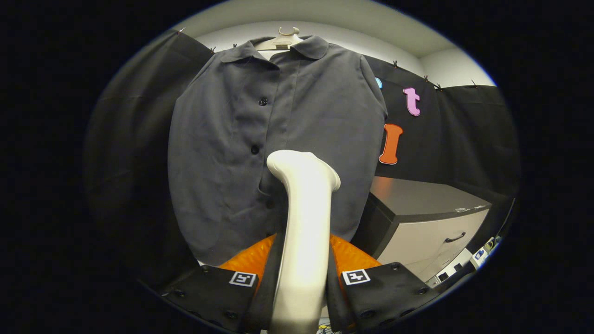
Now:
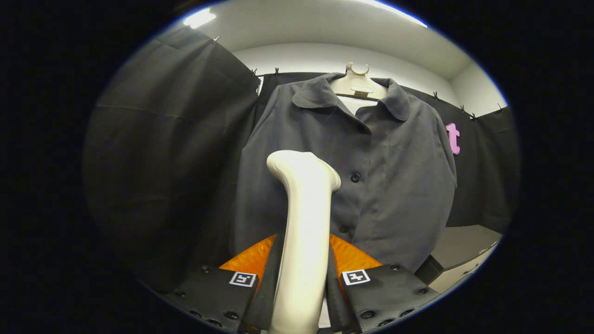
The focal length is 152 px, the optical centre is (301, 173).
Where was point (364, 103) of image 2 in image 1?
[281, 51]
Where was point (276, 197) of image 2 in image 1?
[199, 129]
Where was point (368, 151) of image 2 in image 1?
[276, 81]
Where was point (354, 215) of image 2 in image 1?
[262, 135]
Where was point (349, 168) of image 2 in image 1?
[258, 94]
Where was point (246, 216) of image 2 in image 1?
[176, 150]
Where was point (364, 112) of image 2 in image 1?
[277, 56]
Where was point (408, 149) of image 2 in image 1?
[319, 78]
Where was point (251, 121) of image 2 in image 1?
hidden
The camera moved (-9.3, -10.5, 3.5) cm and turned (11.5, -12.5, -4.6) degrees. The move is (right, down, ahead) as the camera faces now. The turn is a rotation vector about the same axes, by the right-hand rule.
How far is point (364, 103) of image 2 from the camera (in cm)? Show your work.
In image 1: (281, 51)
Lens distortion: too large to triangulate
Estimated depth ≈ 25.9 cm
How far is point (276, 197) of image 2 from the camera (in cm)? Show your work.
In image 1: (199, 129)
Lens distortion: too large to triangulate
Estimated depth ≈ 25.4 cm
